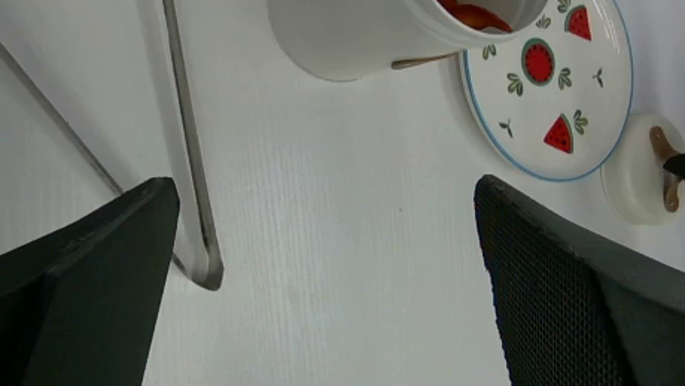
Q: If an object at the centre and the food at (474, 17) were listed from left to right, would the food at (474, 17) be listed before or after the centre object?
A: after
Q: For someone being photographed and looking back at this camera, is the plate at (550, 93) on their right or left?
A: left
